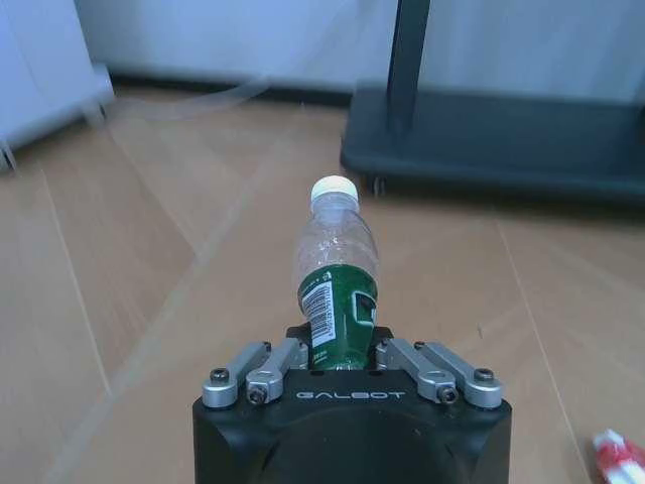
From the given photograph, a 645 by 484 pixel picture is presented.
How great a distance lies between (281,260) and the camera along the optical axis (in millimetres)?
512

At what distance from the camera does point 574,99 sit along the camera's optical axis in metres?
0.881

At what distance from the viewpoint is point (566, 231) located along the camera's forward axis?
1.943 ft

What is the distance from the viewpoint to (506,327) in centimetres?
43.2

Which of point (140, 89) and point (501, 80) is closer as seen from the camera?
point (501, 80)

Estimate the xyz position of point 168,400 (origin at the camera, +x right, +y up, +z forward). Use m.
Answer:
(-0.131, -0.139, 0.348)

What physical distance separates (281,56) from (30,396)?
0.863 meters

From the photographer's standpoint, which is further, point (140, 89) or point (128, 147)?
point (140, 89)

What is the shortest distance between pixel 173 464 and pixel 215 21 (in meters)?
0.950

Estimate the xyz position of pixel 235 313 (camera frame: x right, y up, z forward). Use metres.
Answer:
(-0.089, -0.076, 0.435)

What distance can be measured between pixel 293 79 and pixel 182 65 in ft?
0.956

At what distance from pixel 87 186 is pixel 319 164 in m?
0.401

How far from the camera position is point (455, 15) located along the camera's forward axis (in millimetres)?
840

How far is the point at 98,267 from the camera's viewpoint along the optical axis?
19.14 inches

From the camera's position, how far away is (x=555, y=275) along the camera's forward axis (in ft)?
1.664

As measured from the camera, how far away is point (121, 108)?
3.140 feet

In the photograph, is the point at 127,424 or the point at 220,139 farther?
the point at 220,139
